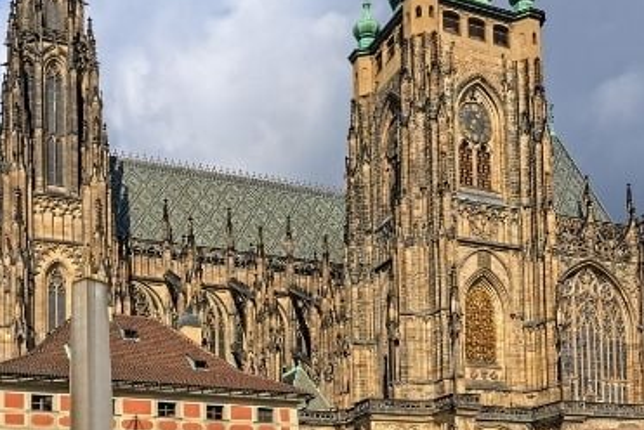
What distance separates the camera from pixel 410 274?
260ft

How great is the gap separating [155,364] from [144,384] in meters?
2.17

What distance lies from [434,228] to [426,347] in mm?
7284

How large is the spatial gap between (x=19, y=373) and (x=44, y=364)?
161 cm

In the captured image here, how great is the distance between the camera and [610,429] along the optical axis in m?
79.2

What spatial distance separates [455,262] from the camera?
79264mm

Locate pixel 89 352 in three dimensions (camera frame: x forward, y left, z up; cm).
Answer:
(4217, 742, -441)

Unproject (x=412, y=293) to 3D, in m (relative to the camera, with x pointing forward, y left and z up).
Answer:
(79.23, -5.46, -4.79)

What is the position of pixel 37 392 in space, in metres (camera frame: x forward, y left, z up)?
(55.01, 11.83, -7.41)

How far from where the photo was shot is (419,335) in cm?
7886

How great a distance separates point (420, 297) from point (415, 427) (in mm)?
7905

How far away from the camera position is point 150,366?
59.1 metres

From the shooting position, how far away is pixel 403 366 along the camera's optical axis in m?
78.2

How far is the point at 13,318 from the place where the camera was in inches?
3057

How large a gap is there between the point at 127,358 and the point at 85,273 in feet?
72.6

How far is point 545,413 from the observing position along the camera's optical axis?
78.8 m

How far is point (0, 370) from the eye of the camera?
5417cm

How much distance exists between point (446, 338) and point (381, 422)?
246 inches
